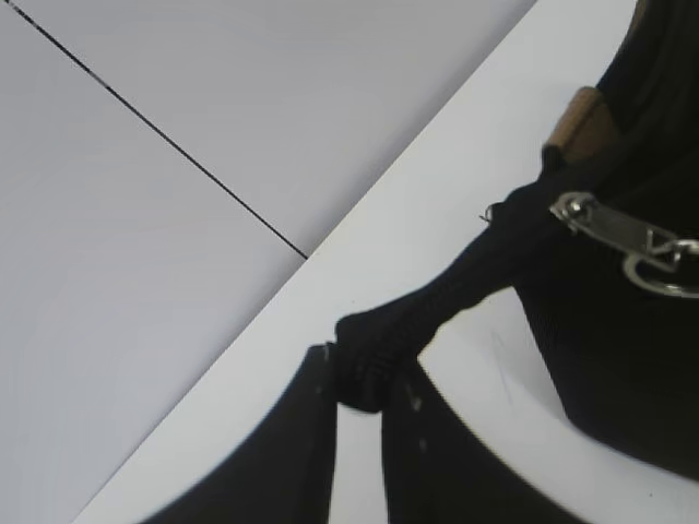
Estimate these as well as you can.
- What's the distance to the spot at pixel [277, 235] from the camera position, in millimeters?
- 491 mm
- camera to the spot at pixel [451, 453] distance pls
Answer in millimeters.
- 77 mm
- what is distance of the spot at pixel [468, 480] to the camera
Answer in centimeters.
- 7.0 cm
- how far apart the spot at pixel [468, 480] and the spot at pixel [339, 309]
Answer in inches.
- 15.3 in
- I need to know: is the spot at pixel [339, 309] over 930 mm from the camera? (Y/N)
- N
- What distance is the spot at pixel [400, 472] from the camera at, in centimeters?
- 9.0 cm
